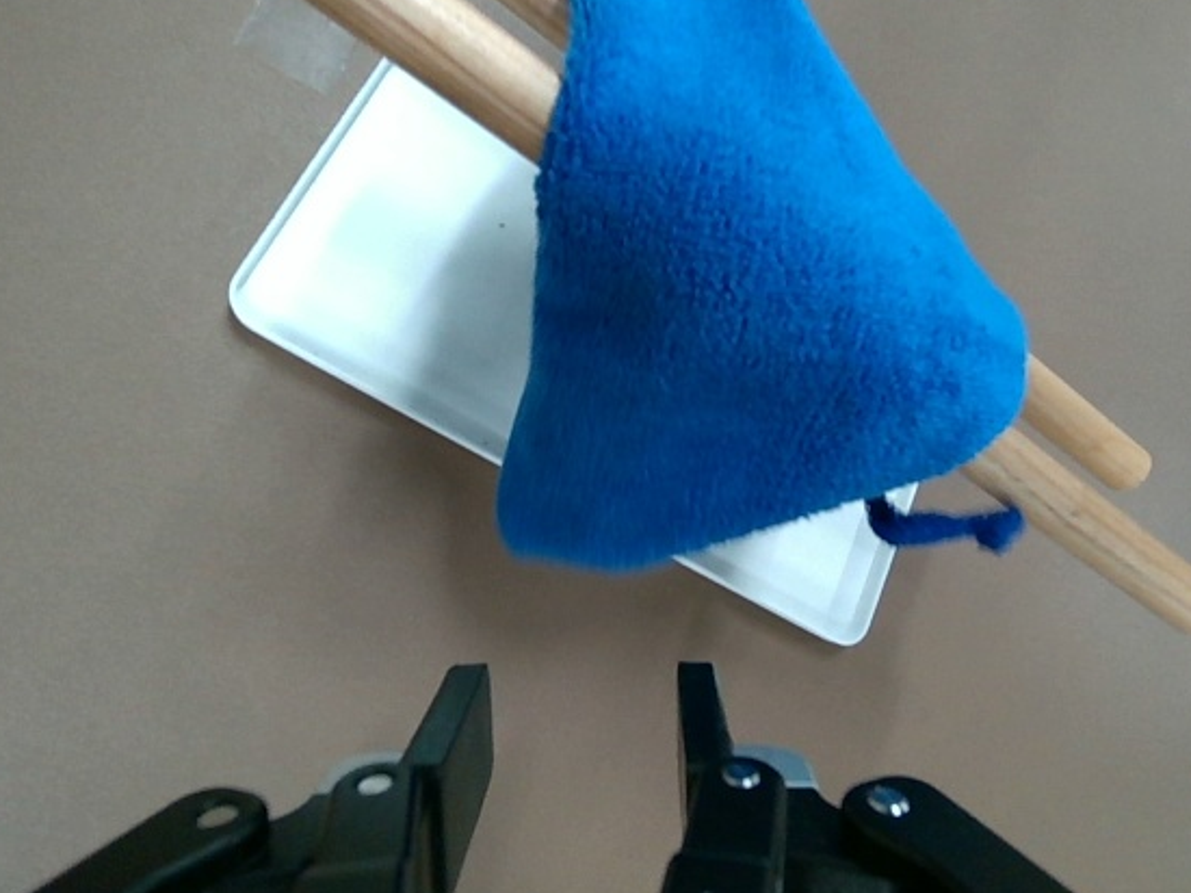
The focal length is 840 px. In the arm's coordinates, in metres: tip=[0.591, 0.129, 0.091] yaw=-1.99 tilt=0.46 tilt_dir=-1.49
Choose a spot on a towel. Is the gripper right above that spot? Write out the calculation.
Towel: pixel (776, 341)
Spot straight below the gripper: (476, 638)
Gap right in the image ≈ 0.023 m
Gap up in the image ≈ 0.067 m
Image right, in the arm's axes = (cos(yaw), sin(yaw)) = (cos(-1.99), sin(-1.99)) = (-0.407, -0.913)
Image up, in the arm's axes = (-sin(yaw), cos(yaw)) = (0.913, -0.407)
Move = gap right × image right + gap up × image up = 0.023 × (-0.407, -0.913) + 0.067 × (0.913, -0.407) = (0.052, -0.048) m
Goal = tip + move = (0.591, 0.129) + (0.052, -0.048) = (0.643, 0.081) m
Distance to move = √(0.052² + (-0.048)²) = 0.071 m
Lined up (within 0.02 m)? 0.071 ≥ 0.02, so no
